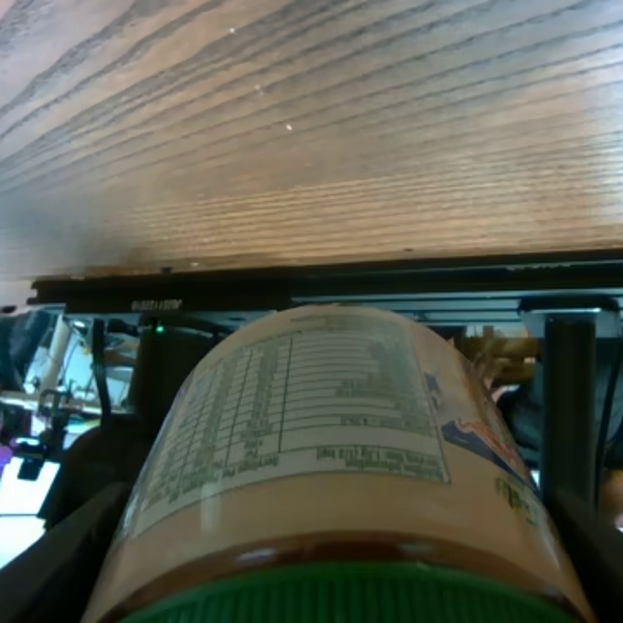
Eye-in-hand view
**you're the gripper. is the green ribbed lid less than 2.3 centimetres from your fingertips? Reply YES or NO.**
NO

